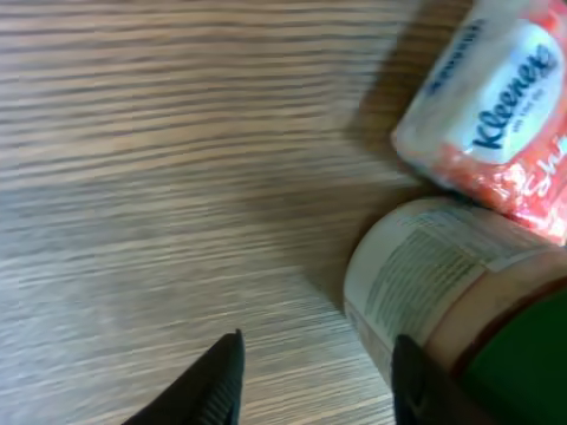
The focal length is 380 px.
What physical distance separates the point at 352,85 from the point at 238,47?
0.04 meters

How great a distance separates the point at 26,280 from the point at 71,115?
49 millimetres

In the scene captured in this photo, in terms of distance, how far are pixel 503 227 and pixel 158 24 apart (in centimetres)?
10.7

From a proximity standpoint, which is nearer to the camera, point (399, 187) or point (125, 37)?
point (125, 37)

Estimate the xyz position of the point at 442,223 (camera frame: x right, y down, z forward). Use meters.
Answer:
(0.049, 0.003, 0.113)

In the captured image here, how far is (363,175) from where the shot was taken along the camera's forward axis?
0.416 ft

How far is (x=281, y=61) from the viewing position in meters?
0.11

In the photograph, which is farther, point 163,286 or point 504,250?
point 163,286

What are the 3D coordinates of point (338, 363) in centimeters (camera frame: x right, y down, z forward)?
(2.3, 6.2, 15.7)

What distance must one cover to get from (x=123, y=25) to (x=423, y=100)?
80 mm

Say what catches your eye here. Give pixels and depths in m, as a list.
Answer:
- cylindrical green-lidded jar [440, 283]: 0.098 m
- Kleenex pack [523, 112]: 0.095 m
- grained wooden table [121, 177]: 0.109 m

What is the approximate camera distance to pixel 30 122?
0.325 ft

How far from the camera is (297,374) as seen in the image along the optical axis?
0.502 feet

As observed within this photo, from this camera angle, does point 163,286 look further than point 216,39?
Yes

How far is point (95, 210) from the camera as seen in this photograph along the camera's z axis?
4.35 inches

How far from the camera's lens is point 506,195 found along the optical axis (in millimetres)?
106

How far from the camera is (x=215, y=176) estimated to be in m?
0.12

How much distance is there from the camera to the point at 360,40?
0.361 feet
